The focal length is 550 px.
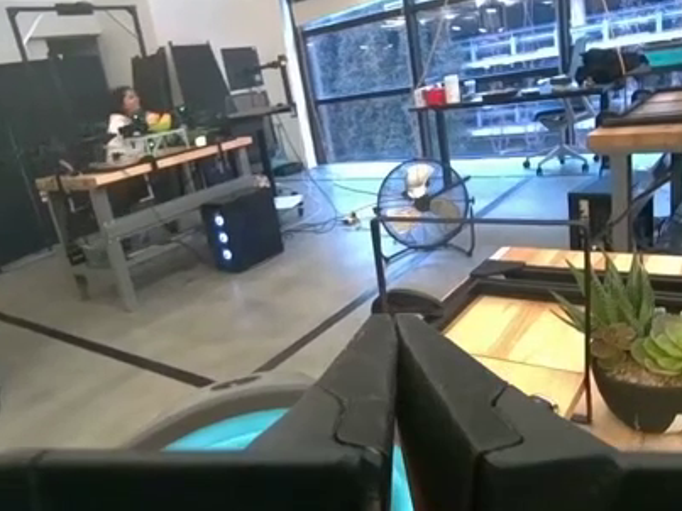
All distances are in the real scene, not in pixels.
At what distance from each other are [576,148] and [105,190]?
3255 mm

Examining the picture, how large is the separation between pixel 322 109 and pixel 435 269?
2.91 m

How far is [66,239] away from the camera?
3.33 m

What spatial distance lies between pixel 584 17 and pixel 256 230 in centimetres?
284.5

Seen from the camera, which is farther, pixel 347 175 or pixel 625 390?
pixel 347 175

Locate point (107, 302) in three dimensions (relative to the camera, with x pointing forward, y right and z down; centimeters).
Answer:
(351.4, -148.6, 29.4)

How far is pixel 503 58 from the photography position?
14.279ft

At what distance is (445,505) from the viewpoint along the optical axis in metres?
0.07

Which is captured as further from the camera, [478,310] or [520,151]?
[520,151]

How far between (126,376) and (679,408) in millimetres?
2460

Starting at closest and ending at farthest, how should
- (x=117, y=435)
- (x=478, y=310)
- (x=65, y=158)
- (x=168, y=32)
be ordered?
(x=478, y=310) < (x=117, y=435) < (x=65, y=158) < (x=168, y=32)

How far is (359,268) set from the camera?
11.059ft

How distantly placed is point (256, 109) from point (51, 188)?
169.9 cm

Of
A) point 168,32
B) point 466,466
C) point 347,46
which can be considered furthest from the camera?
point 347,46

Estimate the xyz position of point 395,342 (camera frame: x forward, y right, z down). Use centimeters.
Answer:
(9.1, 0.9, 1.4)

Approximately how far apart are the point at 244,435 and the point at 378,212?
9.932ft

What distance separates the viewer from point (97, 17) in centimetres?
436.3

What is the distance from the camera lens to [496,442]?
5.9 centimetres

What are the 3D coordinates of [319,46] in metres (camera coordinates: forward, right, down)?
(5.287, -0.213, -2.038)

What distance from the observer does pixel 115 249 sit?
10.165 ft

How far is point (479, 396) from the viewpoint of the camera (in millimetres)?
70

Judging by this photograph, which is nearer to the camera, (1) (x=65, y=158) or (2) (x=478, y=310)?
(2) (x=478, y=310)

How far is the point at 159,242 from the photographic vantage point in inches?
152.93
